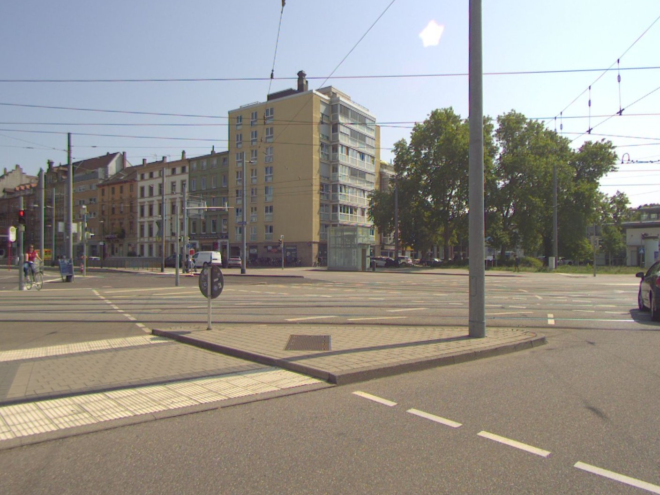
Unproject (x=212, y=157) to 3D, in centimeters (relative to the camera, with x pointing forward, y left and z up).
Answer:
(7209, 1886, 1382)

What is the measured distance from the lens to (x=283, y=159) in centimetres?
6389

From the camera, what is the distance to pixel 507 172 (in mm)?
64996

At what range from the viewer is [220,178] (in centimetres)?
7086

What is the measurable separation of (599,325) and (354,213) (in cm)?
6010

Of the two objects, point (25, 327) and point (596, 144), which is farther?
point (596, 144)

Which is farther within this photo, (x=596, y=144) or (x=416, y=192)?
(x=596, y=144)

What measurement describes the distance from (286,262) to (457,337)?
183 feet

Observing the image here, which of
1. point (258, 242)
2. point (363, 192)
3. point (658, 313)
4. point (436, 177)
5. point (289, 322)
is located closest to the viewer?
point (289, 322)

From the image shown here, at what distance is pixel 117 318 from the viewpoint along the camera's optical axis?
9431mm

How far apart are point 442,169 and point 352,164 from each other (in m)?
14.7

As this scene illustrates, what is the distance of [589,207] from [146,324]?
214ft

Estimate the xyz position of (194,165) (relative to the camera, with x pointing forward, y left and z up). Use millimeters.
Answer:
(73641, 22199, 12914)

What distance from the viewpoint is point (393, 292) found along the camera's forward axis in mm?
16511

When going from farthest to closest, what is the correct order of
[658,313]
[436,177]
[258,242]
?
[258,242]
[436,177]
[658,313]

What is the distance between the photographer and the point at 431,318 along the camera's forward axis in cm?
1009

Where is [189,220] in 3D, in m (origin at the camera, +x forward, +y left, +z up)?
(74.39, 23.30, 4.32)

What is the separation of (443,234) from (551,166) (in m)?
15.2

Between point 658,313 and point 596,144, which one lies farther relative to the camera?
point 596,144

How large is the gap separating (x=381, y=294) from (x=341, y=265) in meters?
30.1

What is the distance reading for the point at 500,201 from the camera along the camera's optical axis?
2406 inches

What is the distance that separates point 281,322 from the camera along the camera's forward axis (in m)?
8.38

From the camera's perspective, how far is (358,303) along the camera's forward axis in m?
12.8
